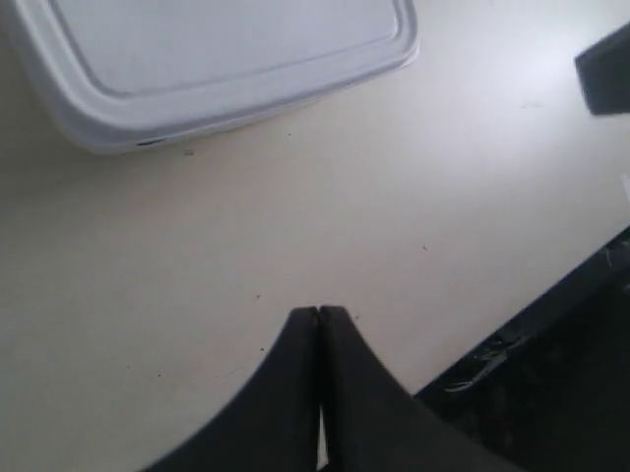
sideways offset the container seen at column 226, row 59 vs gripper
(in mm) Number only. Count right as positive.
-38
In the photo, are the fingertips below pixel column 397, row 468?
no
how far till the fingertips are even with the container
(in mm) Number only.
114
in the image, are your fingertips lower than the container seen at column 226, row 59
yes
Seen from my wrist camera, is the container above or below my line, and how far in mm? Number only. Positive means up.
61
